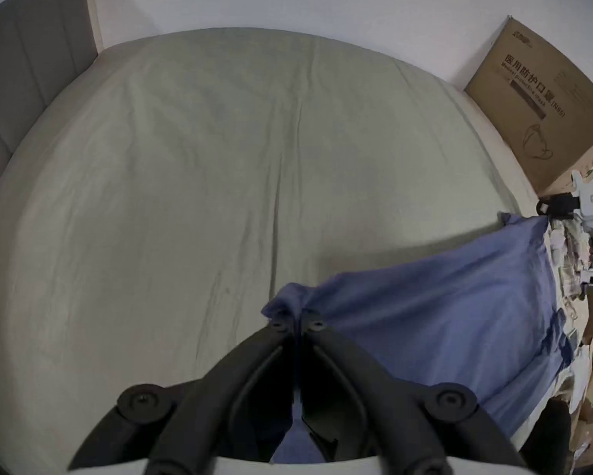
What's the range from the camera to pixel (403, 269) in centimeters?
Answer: 20.5
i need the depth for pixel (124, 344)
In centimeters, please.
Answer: 13.5
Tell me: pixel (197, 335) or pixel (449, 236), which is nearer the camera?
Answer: pixel (197, 335)
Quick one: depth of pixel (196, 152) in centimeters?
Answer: 22.3
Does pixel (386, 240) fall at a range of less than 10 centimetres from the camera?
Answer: No.
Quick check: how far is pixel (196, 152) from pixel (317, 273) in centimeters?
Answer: 18.9
